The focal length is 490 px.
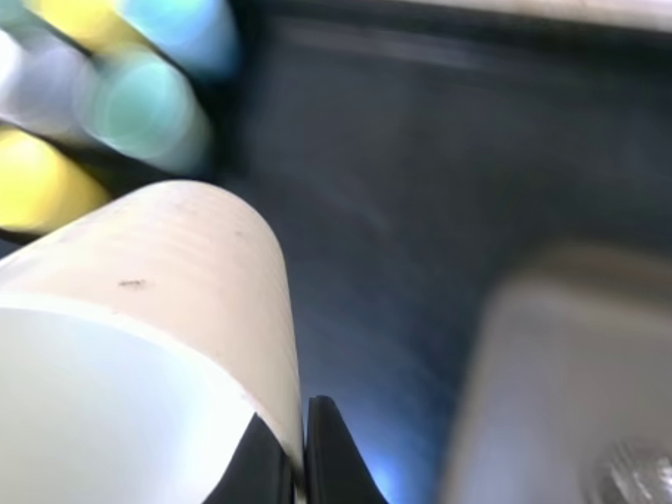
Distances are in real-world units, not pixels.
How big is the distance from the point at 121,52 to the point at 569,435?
0.432 m

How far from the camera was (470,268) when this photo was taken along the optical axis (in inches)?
14.71

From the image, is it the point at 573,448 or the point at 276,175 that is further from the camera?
the point at 276,175

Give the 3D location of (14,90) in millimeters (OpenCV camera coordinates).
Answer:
(-254, -127, 362)

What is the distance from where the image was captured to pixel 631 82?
376 millimetres

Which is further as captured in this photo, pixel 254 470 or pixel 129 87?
pixel 129 87

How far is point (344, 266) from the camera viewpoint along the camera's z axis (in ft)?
1.274

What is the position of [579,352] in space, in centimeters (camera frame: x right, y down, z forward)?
(17.2, 7.1, 35.5)

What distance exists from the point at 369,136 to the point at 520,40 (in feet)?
0.433

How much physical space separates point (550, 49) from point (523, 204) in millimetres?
119

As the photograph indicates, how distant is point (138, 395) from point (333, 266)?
282mm

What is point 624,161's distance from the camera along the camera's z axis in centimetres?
36.9

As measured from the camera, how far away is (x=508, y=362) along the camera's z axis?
360 mm

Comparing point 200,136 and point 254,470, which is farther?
point 200,136

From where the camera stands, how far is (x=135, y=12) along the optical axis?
1.175ft

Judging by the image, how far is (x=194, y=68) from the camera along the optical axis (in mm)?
383

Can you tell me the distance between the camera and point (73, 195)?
361mm

